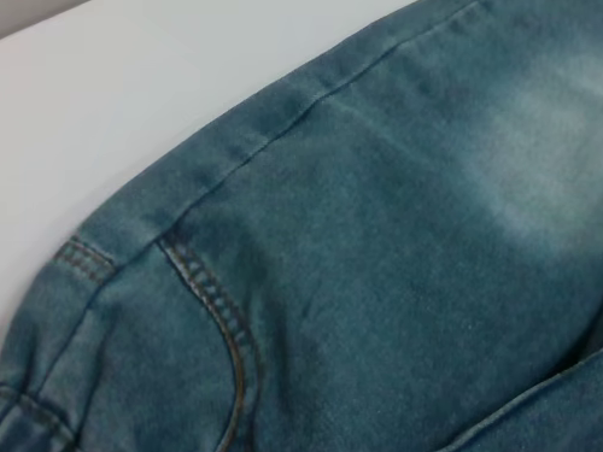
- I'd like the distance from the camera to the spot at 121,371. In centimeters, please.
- 26.5 centimeters
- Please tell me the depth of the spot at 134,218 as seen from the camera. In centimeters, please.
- 29.7 centimeters
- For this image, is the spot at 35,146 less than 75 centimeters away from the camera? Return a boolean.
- true
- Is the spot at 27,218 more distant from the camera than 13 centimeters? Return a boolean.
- true
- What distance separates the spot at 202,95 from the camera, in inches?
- 13.4 inches
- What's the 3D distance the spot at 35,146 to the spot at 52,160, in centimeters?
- 1.0 centimeters
